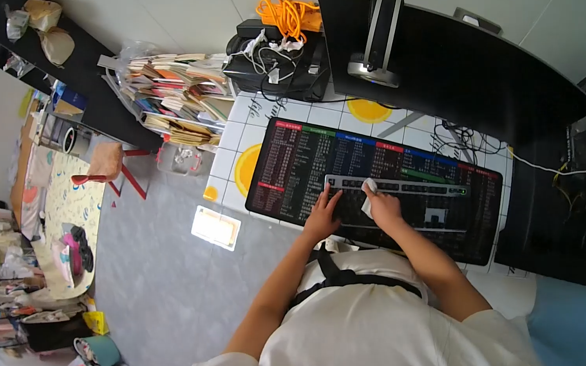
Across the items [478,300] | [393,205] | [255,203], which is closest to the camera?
[478,300]

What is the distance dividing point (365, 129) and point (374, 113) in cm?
5.6

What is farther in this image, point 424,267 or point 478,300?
point 424,267

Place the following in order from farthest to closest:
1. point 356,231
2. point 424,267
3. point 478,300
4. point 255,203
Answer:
1. point 255,203
2. point 356,231
3. point 424,267
4. point 478,300

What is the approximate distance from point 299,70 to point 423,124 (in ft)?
1.25

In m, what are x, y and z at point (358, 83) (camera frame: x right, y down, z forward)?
(0.175, -0.269, 0.597)

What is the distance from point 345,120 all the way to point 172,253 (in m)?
1.78

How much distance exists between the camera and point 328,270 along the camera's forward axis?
1.428 ft

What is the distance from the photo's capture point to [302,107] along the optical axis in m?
0.70

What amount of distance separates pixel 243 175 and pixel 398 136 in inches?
18.24

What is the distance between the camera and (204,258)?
1.61 m

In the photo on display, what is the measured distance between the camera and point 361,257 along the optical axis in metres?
0.45

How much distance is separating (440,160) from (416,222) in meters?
0.19

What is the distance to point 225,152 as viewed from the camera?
2.417ft

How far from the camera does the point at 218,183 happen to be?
2.393ft

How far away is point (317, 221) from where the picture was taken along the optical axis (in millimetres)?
554

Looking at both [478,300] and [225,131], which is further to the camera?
[225,131]

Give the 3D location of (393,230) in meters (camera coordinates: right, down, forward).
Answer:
(0.215, 0.105, 0.484)

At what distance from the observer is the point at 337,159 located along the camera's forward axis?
653mm

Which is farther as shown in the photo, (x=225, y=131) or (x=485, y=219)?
(x=225, y=131)

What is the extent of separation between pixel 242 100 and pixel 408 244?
64.4 cm

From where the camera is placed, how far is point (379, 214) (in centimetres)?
51.8

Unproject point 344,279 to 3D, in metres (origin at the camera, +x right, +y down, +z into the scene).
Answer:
(0.087, 0.168, 0.388)
